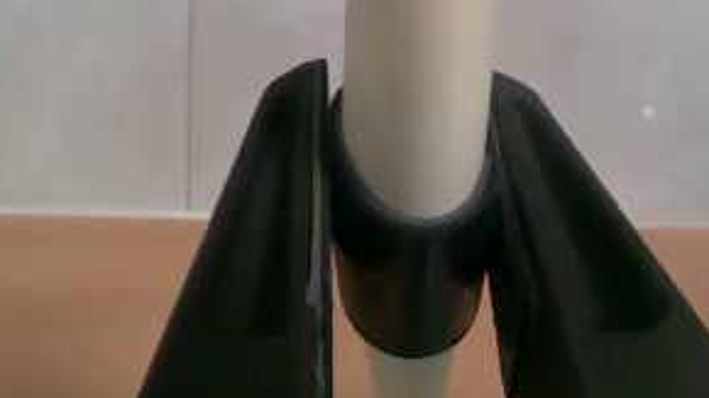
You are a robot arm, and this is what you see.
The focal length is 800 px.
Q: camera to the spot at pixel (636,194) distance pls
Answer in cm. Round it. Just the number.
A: 80
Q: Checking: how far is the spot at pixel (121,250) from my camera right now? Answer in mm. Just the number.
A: 660
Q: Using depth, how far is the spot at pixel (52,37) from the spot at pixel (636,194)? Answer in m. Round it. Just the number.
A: 0.56
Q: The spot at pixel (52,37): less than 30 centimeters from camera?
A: no
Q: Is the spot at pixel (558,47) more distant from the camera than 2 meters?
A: no
